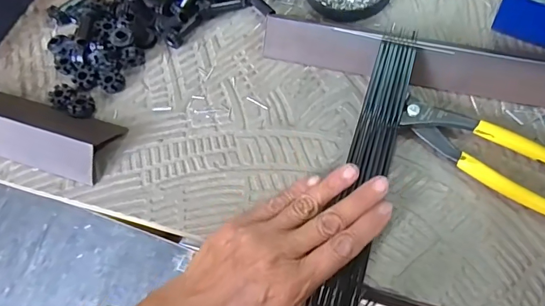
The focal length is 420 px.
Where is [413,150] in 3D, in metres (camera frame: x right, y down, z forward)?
(0.108, -0.002, 0.308)

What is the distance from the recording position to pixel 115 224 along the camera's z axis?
4.100 ft

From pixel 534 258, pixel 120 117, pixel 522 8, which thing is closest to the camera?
pixel 534 258

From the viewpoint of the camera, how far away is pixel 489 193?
28.3cm

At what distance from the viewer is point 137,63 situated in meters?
0.382

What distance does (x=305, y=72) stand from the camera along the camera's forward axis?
1.153 feet

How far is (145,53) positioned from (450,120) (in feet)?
0.876

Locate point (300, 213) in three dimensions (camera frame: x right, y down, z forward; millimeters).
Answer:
(21, 40, 289)

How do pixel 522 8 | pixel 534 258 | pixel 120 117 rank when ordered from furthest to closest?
1. pixel 120 117
2. pixel 522 8
3. pixel 534 258

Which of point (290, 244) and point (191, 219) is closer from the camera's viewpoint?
point (290, 244)

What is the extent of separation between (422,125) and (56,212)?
125.0 centimetres

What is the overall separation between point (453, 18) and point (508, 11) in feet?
0.165

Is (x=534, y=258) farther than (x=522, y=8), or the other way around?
(x=522, y=8)

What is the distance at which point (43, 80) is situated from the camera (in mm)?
399

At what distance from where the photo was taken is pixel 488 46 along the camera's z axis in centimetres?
32.9

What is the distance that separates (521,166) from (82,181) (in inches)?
13.01

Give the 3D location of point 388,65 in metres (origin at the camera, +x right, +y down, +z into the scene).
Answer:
(0.091, -0.068, 0.311)

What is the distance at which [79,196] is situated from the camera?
13.79 inches

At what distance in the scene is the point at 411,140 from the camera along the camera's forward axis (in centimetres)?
31.0

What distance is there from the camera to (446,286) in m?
0.268

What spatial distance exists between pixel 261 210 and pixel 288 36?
150 millimetres

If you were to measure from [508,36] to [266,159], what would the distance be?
232mm

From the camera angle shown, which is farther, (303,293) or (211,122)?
(211,122)
